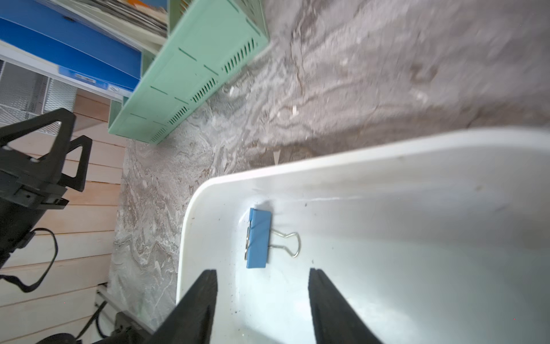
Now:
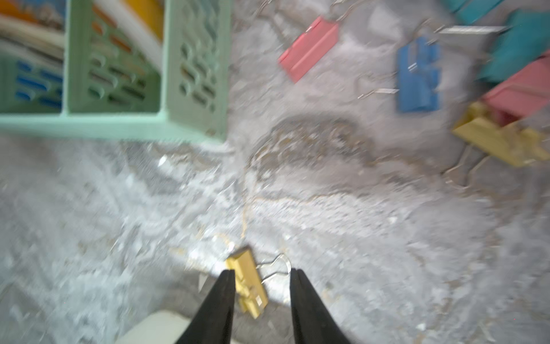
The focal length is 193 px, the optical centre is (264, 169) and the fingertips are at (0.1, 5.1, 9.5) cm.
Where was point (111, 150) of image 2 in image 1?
[202, 110]
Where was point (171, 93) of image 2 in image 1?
out of view
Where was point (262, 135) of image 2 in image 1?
[296, 12]
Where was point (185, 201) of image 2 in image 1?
[251, 104]
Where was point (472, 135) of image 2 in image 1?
out of view
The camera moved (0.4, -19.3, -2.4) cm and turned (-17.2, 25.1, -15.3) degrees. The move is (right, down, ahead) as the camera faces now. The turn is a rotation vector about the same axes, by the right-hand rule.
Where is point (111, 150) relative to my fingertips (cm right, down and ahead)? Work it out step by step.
Same point in image 1: (202, 110)
Lens distortion: small
Corrected for the turn = (202, 110) rotated by (17.2, -25.1, 15.3) degrees = (98, -34)
Shift in y = -34 - 150 = -184 px
Pixels from centre = -34 - 169 = -203 px
Depth = (focal length · move down - pixels from centre · move ahead) / shift = (193 · (-19.3) - (-203) · (-2.4)) / (-184) = (-3724.9 - 487.2) / (-184) = -4212.1 / (-184) = 22.9 cm
Right of the camera ≈ -18.2 cm
Down from the camera ≈ -2.1 cm
Offset = (right, down, depth) - fingertips = (-18.2, -2.1, 22.9) - (0.1, 5.1, 9.5) = (-18.3, -7.2, 13.4) cm
Is that point where the fingertips would close? no
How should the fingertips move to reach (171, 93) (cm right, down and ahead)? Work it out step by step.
Same point in image 1: out of view, so can't triangulate
Estimated depth ≈ 12.1 cm
Right of the camera ≈ -5.8 cm
Down from the camera ≈ -4.5 cm
Offset = (right, down, depth) - fingertips = (-5.8, -4.5, 12.1) - (0.1, 5.1, 9.5) = (-5.9, -9.6, 2.6) cm
Is that point where the fingertips would close? no
